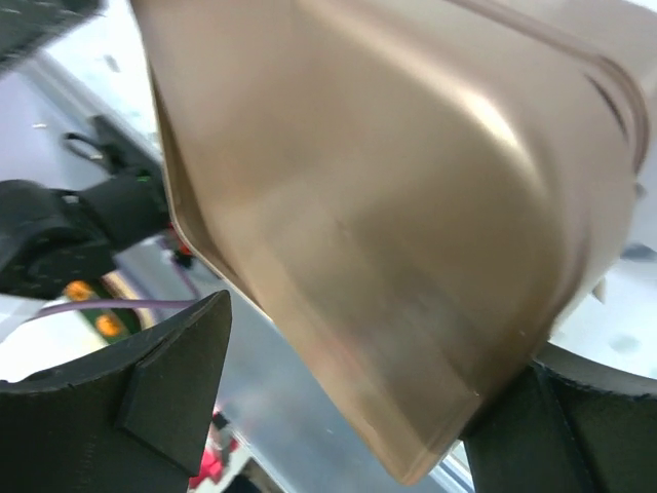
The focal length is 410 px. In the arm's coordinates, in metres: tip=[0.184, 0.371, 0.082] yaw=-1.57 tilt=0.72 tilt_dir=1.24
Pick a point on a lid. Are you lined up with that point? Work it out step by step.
Lid: at (404, 174)
Going straight down, the gripper lands at: (332, 301)
Gap right in the picture: about 0.032 m
Gap up in the picture: about 0.068 m
Picture right, in the arm's axes = (cos(yaw), sin(yaw)) = (cos(-1.57), sin(-1.57)) = (0.001, -1.000)
Picture up, in the arm's axes = (-sin(yaw), cos(yaw)) = (1.000, 0.001)
Move = gap right * picture right + gap up * picture up = 0.032 * (0.001, -1.000) + 0.068 * (1.000, 0.001) = (0.068, -0.032) m
Goal = tip + move = (0.184, 0.371) + (0.068, -0.032) = (0.252, 0.339) m
Length of the move = sqrt(0.068^2 + (-0.032)^2) = 0.075 m
Lined up (within 0.02 m)? 0.075 >= 0.02, so no
